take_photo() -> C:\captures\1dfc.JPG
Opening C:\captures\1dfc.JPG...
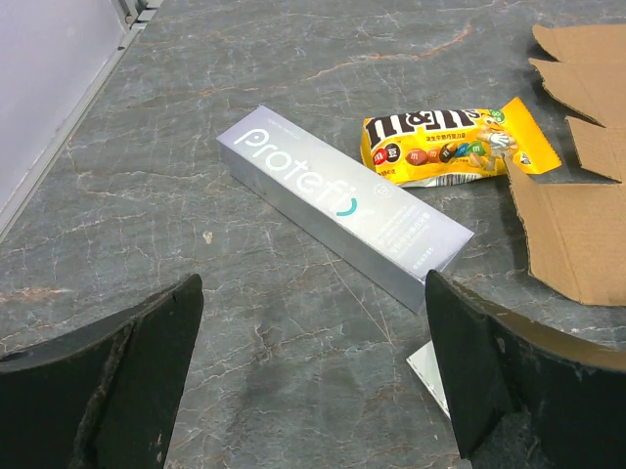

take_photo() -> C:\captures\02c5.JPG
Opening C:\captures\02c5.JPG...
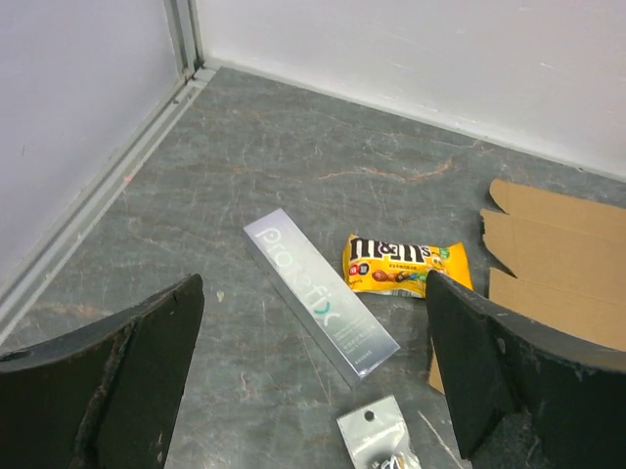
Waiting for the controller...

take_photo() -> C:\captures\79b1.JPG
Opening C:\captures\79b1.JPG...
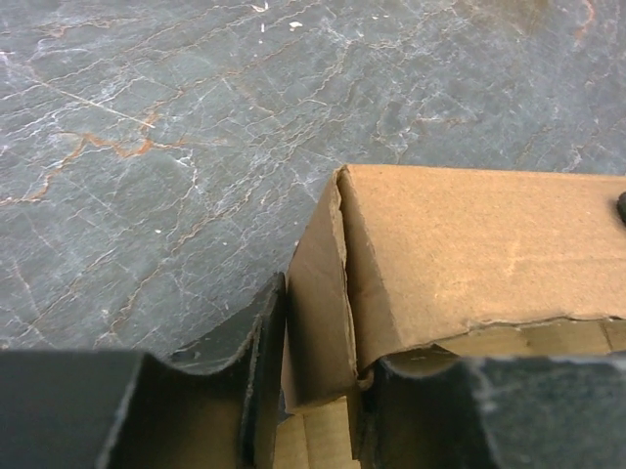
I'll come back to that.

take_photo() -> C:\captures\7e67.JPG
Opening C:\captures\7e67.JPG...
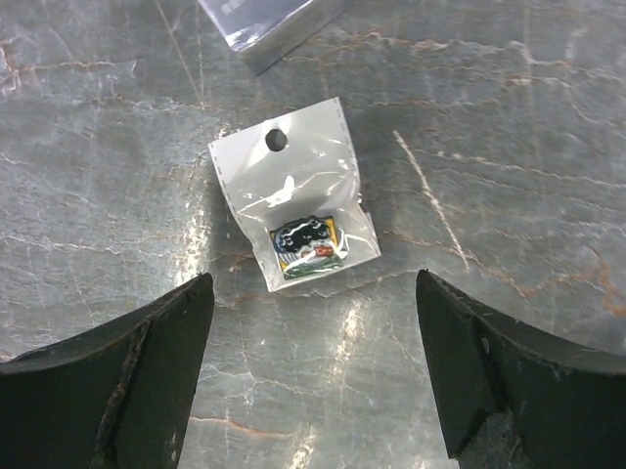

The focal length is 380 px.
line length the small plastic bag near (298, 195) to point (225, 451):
13 centimetres.
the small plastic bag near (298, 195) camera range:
14 centimetres.
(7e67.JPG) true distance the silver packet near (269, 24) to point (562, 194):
14 centimetres.
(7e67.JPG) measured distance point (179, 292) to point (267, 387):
8 centimetres.
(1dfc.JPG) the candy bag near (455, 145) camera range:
25 centimetres.
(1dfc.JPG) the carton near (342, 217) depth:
21 centimetres.
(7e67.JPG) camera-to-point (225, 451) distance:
19 centimetres.
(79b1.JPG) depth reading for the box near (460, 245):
9 centimetres.
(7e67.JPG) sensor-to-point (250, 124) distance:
15 centimetres.
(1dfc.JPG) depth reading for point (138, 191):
29 centimetres.
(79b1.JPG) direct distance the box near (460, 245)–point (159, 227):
13 centimetres.
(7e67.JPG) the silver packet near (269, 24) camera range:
11 centimetres.
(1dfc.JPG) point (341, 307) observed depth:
23 centimetres.
